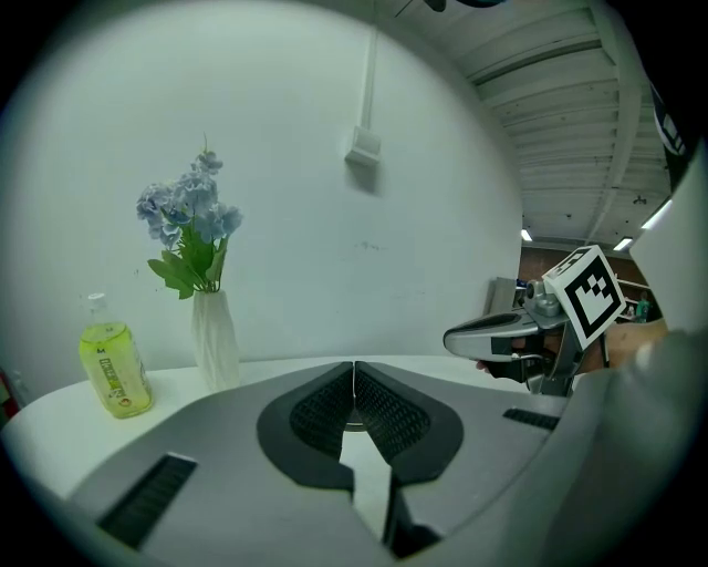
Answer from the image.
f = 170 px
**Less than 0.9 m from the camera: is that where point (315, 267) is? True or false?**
True

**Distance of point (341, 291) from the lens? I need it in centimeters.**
45.2

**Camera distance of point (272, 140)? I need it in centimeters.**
30.4

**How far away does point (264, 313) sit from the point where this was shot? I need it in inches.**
14.6

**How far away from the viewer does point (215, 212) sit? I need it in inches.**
6.1

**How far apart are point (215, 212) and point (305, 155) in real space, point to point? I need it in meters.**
0.301

